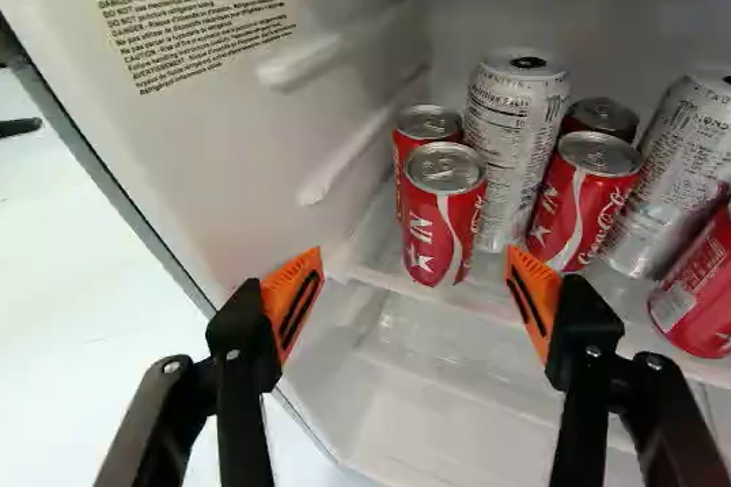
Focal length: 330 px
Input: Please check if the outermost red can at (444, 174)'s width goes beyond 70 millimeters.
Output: Nope.
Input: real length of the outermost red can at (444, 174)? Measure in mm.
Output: About 105 millimeters.
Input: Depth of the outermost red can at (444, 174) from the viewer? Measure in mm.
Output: About 205 millimeters.
